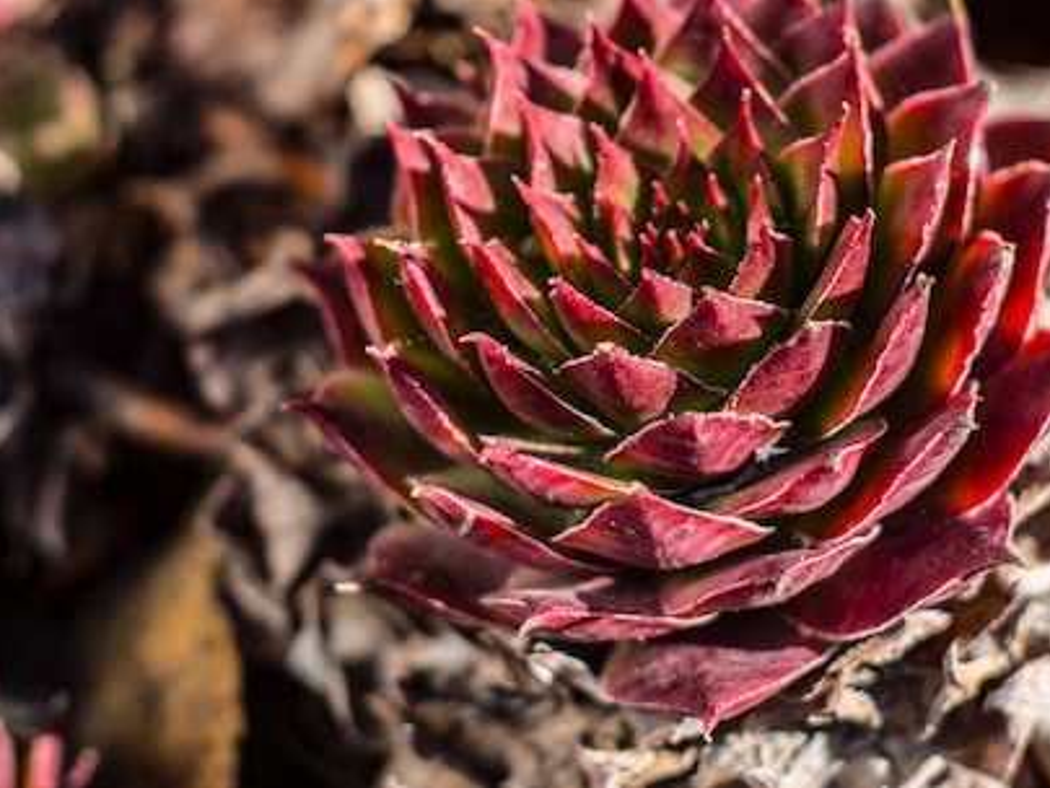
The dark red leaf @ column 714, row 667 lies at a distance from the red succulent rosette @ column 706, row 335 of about 3.0 cm.
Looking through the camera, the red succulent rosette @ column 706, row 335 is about 23.4 cm away.
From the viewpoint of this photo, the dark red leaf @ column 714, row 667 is 23.8 cm away.
